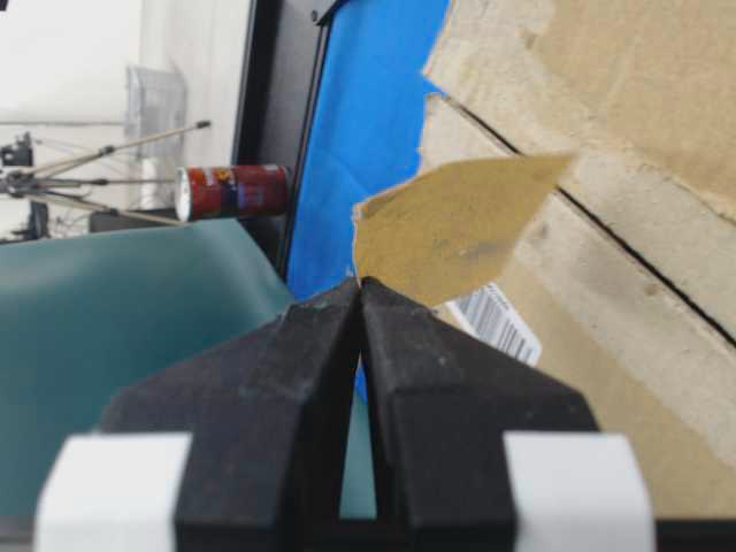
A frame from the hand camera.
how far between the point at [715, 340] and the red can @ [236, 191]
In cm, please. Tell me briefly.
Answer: 34.4 centimeters
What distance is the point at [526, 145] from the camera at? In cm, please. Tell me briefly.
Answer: Around 15.0 centimeters.
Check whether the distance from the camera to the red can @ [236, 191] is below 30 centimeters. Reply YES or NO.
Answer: NO
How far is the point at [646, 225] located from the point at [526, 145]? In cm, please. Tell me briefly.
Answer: It comes to 3.4 centimeters.
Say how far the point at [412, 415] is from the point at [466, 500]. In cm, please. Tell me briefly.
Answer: They're about 1.1 centimeters apart.
